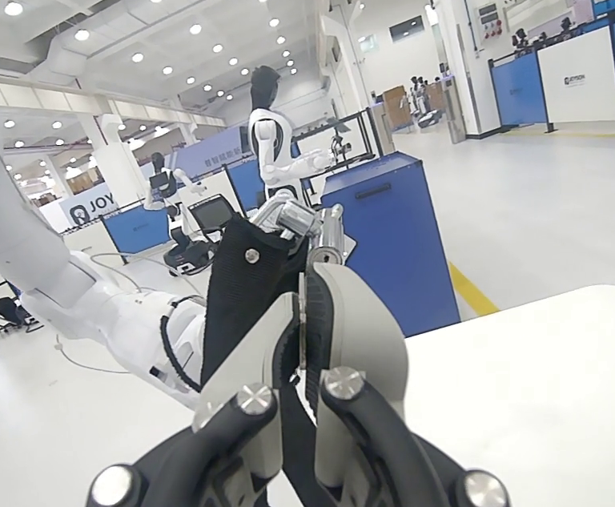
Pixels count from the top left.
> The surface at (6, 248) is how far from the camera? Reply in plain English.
In camera coordinates, the surface at (6, 248) has a depth of 0.45 m.
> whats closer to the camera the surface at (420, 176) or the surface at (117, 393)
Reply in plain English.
Comparing the surface at (420, 176) with the surface at (117, 393), the nearer to the camera is the surface at (420, 176).
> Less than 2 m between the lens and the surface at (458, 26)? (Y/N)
N
